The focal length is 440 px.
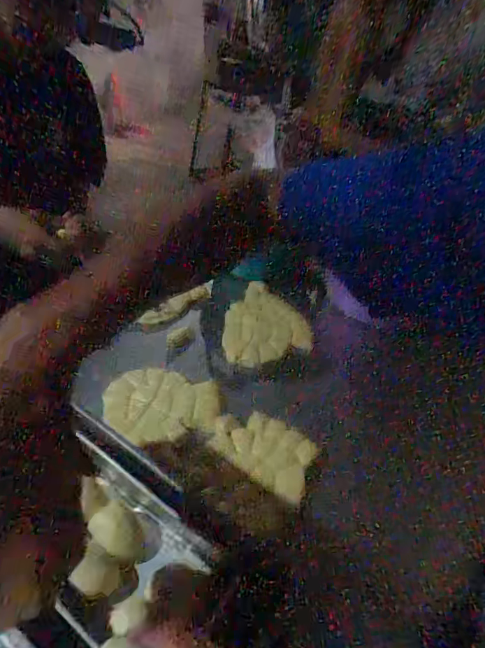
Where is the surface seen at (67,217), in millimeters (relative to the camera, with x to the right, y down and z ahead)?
(-152, -92, 384)

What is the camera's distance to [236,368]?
2.598 ft

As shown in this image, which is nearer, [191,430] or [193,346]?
[191,430]

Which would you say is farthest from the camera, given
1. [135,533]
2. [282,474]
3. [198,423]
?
[198,423]

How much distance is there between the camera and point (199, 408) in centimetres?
71.6

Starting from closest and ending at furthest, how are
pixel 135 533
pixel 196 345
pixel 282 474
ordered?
pixel 135 533 < pixel 282 474 < pixel 196 345

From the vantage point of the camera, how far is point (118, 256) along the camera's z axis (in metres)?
0.413

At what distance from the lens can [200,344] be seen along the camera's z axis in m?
0.808

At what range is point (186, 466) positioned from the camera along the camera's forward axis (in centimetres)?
63.2

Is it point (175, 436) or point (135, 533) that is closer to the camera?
point (135, 533)

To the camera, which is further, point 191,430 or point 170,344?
point 170,344

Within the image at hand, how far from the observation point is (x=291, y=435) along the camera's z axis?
2.218 ft

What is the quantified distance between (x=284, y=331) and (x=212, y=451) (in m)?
0.295

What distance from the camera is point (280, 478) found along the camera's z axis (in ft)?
2.051

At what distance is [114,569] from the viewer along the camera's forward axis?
0.338 metres

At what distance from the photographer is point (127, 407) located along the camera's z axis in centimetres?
70.8

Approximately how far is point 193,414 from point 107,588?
1.245 feet

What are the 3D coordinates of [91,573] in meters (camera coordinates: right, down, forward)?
(-0.114, 0.189, 0.335)

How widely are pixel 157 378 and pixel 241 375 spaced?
14.5cm

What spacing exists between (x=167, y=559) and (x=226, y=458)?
11.67 inches

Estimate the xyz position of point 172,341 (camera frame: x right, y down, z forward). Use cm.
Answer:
(-12.8, 3.1, 80.6)

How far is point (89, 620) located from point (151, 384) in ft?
1.468

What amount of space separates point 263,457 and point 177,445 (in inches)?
5.07
